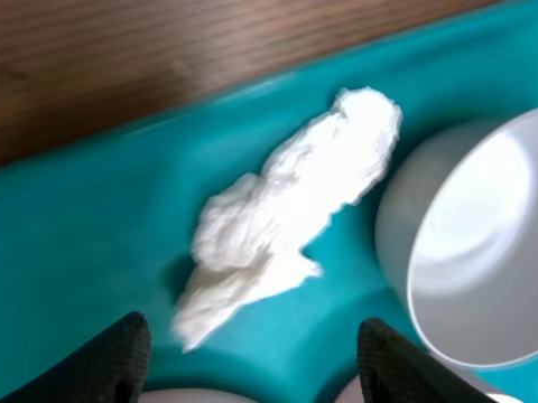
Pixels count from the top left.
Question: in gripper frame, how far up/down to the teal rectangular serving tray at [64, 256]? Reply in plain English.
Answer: In the gripper's frame, the vertical correction needed to align with the teal rectangular serving tray at [64, 256] is 2.1 cm down.

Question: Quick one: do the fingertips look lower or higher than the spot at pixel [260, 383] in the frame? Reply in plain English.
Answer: The fingertips are higher in the frame.

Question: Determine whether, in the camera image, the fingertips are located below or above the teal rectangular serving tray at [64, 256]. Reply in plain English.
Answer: In the camera image, the fingertips are below the teal rectangular serving tray at [64, 256].

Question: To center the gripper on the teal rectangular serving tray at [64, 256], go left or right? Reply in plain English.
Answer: Relative to the gripper, the teal rectangular serving tray is on the left.

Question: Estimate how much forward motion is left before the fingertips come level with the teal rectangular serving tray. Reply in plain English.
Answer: Along the tool axis, the teal rectangular serving tray sits beyond the tool tip by 6.3 cm.

